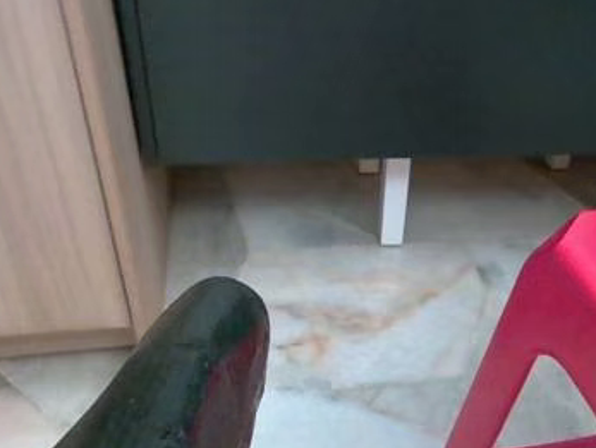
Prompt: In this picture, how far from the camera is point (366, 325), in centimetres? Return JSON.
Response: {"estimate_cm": 102.3}

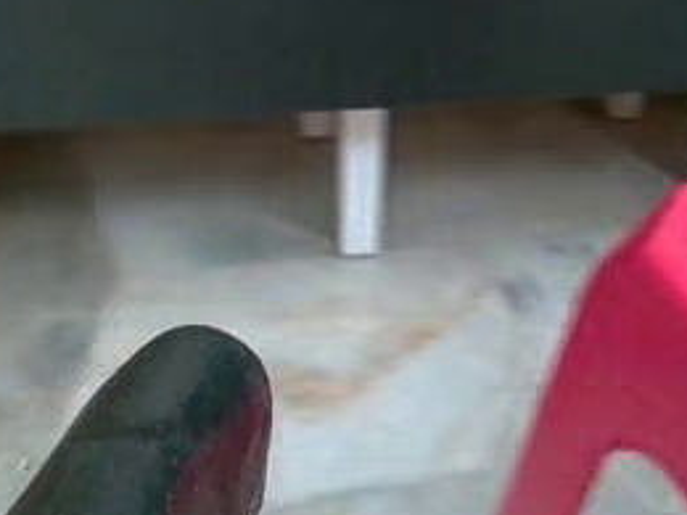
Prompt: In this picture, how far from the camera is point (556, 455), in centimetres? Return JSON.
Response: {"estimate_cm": 43.9}

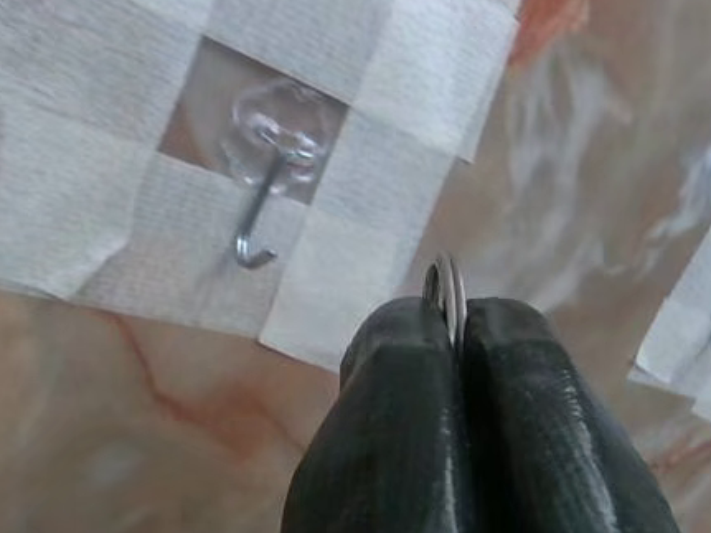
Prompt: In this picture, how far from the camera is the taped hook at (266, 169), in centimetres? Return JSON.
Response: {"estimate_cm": 13.7}

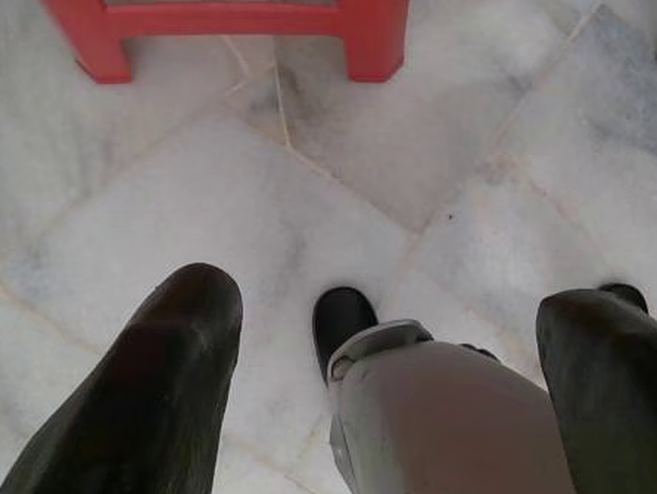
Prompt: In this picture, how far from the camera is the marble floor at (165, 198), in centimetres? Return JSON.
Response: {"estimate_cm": 63.6}

